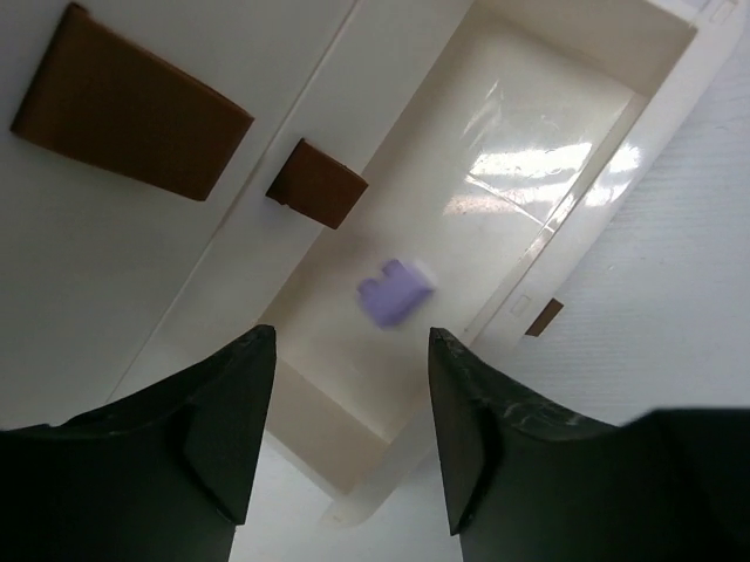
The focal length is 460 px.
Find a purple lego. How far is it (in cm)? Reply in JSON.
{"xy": [389, 299], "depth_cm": 27.2}
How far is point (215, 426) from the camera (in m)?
0.093
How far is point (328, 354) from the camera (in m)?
0.285
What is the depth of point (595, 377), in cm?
24.5
